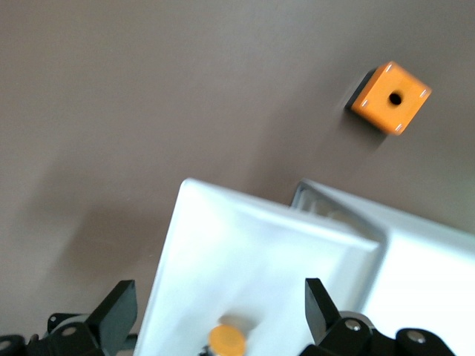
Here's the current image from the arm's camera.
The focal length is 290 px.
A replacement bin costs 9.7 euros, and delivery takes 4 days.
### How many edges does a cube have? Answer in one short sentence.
A cube has 12 edges.

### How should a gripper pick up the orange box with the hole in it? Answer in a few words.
Grip it by opposite sides.

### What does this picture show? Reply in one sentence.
A black gripper is above white containers, one with a round yellow-orange item inside, while an orange and black box lies on a brownish-grey surface.

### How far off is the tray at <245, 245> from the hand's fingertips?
11.9 centimetres

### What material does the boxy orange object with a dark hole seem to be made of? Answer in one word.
Plastic

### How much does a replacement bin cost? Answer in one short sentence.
A replacement bin costs 9.7 euros.

